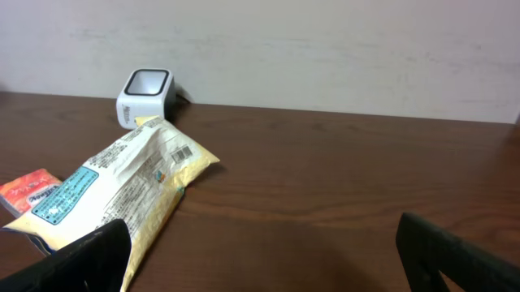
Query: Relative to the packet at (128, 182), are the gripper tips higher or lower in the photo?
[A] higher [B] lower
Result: B
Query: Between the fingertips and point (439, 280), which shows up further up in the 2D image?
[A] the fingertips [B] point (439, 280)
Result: A
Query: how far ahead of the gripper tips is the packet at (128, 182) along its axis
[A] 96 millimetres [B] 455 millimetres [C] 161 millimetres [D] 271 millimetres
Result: C
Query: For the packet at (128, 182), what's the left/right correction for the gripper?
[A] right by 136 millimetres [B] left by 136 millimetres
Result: B
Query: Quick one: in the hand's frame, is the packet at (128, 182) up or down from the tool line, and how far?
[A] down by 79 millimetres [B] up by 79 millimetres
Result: A
